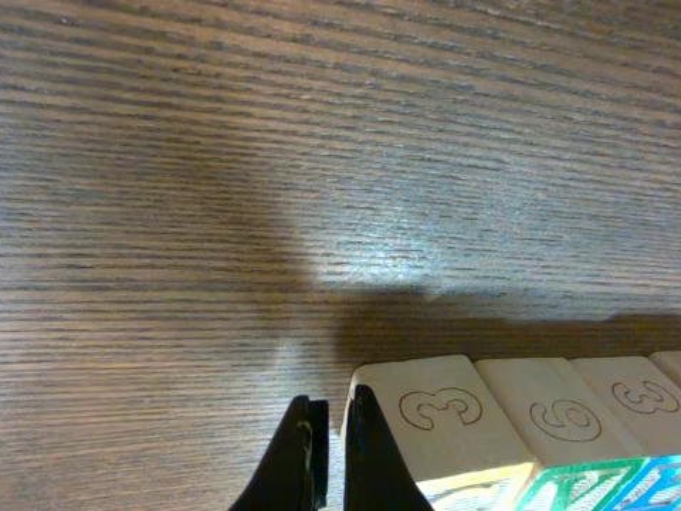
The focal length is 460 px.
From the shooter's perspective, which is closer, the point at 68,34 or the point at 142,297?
the point at 68,34

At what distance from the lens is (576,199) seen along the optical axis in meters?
0.10

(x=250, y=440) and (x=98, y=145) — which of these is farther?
(x=250, y=440)

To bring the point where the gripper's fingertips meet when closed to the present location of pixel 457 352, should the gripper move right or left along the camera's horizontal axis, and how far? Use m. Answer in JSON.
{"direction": "right", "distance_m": 0.034}

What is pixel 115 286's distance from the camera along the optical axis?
0.08m

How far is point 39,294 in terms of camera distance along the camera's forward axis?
78mm

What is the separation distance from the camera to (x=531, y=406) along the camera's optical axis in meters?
0.11

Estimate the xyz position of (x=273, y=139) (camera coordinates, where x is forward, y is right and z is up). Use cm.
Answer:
(7.4, -1.1, 1.9)

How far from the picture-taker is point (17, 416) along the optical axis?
9.2 centimetres

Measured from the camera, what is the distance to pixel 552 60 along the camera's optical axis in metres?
0.08

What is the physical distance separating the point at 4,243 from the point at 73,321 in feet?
0.06

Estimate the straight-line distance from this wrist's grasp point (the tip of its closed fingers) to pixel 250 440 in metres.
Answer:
0.03

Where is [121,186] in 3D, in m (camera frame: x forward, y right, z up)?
(0.072, -0.035, 0.011)

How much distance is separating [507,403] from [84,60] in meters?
0.11

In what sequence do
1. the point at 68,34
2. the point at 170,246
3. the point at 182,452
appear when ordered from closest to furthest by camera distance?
the point at 68,34 → the point at 170,246 → the point at 182,452

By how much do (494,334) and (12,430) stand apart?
4.40 inches

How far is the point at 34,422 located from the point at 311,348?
6.1cm

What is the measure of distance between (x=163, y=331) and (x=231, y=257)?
0.071ft

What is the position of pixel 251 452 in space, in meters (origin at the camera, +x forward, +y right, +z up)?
(0.118, -0.023, -0.051)

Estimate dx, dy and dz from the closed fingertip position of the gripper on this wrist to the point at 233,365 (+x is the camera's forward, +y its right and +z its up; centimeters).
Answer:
(0.4, -1.8, 1.0)

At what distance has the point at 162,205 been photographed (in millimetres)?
75

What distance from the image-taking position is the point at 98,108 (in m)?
0.07

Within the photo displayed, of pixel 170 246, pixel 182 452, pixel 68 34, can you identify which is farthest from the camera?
pixel 182 452

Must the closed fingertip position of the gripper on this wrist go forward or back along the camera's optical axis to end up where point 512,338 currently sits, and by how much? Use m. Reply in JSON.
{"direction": "forward", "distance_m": 0.024}

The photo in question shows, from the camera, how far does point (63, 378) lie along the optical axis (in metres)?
0.09

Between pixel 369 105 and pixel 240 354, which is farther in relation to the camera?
pixel 240 354

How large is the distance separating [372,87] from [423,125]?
0.039 feet
